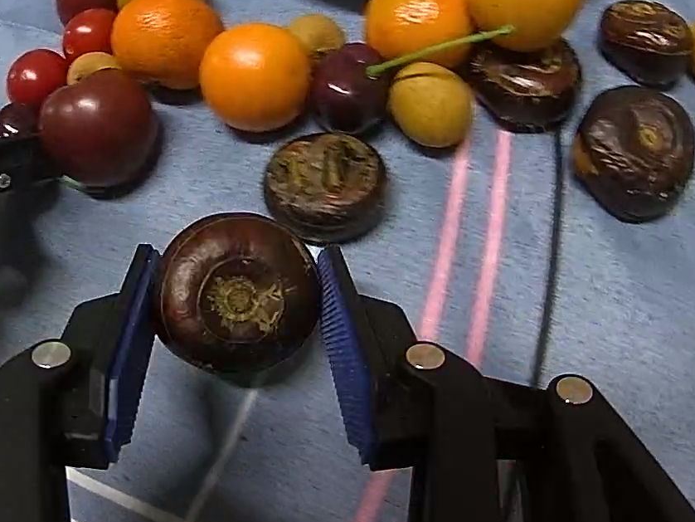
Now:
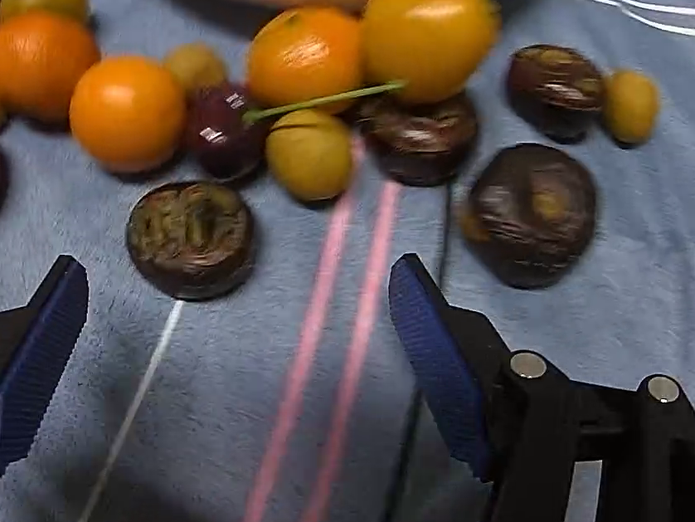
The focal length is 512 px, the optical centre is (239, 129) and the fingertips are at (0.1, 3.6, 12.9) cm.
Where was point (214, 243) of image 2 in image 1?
[350, 184]
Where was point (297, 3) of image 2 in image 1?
out of view
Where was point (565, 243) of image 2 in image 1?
[669, 173]
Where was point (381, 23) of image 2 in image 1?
out of view
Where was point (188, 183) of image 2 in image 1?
[318, 135]
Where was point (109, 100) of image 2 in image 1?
[239, 63]
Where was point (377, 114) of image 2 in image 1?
[487, 64]
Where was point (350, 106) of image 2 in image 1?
[463, 56]
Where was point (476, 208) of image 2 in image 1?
[585, 144]
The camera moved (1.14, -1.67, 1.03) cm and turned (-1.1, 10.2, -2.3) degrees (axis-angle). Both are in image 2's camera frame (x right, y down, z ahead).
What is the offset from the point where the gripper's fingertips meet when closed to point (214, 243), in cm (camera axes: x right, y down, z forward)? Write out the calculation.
Same point in image 1: (350, 184)
Lens distortion: small
With the camera's turn undone = (350, 184) rotated by (1.1, -10.2, 2.3) degrees = (255, 175)
Shift in y = 175 - 243 = -68 px
Pixels from centre = 175 - 129 = 46 px
Depth = (focal length * move down - pixels from centre * move ahead) / shift = (512 * (-1.67) - 46 * 1.03) / (-68) = (-855.04 - 47.38) / (-68) = -902.42 / (-68) = 13.3 cm
Right of the camera = (x - centre x) * depth / focal length = (214 - 239) * 13.3 / 512 = -0.6 cm
Down from the camera = (y - centre y) * depth / focal length = (243 - 129) * 13.3 / 512 = 3.0 cm
Offset = (right, down, depth) - fingertips = (-0.6, 3.0, 13.3) - (0.1, 3.6, 12.9) = (-0.7, -0.6, 0.4) cm
Would closing now pinch that exact spot? maybe
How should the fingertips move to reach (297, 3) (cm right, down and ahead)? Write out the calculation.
Same point in image 1: out of view, so can't triangulate
Depth by eye ~ 17.7 cm
Right of the camera = (x - centre x) * depth / focal length = (297 - 239) * 17.7 / 512 = 2.0 cm
Down from the camera = (y - centre y) * depth / focal length = (3 - 129) * 17.7 / 512 = -4.4 cm
Offset = (right, down, depth) - fingertips = (2.0, -4.4, 17.7) - (0.1, 3.6, 12.9) = (1.9, -8.0, 4.8) cm
Would closing now pinch that exact spot? no
